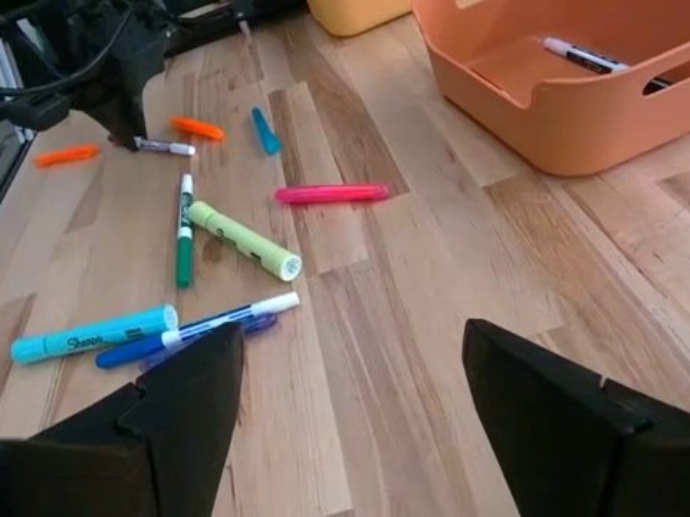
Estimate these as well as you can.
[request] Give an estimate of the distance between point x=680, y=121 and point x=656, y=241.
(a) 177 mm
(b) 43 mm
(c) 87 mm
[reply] (c) 87 mm
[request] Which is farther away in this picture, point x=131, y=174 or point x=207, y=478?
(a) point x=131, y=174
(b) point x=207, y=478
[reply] (a) point x=131, y=174
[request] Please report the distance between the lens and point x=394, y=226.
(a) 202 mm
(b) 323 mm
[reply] (b) 323 mm
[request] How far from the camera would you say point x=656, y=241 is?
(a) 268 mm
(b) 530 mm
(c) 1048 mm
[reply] (a) 268 mm
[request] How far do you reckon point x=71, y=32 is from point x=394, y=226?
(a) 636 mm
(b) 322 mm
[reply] (b) 322 mm
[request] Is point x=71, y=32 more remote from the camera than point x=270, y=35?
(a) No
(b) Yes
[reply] (a) No
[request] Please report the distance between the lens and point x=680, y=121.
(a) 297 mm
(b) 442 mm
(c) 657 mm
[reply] (a) 297 mm
